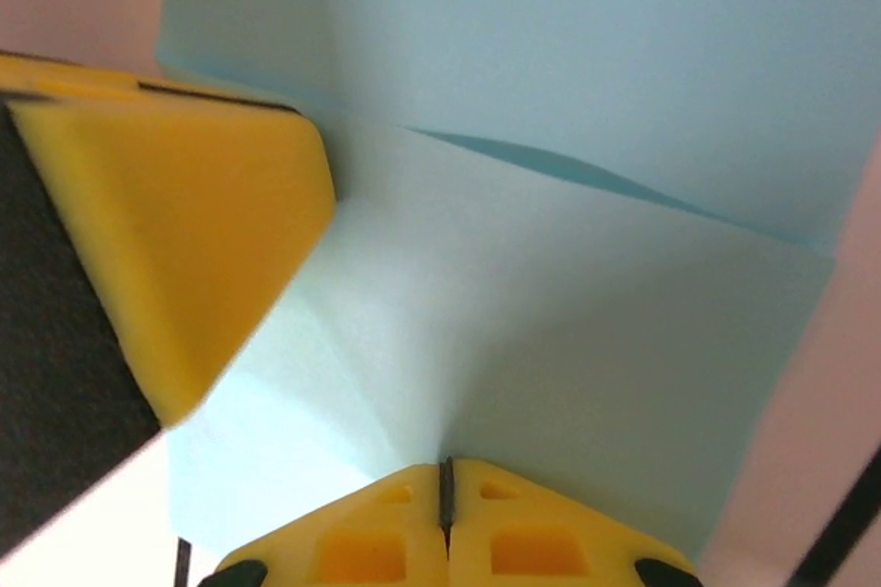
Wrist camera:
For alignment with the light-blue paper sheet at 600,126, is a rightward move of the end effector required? Yep
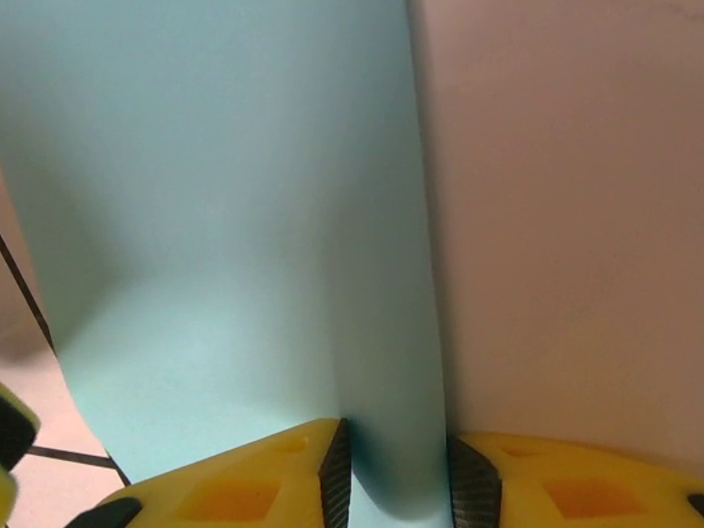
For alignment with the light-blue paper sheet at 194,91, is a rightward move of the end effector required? Nope
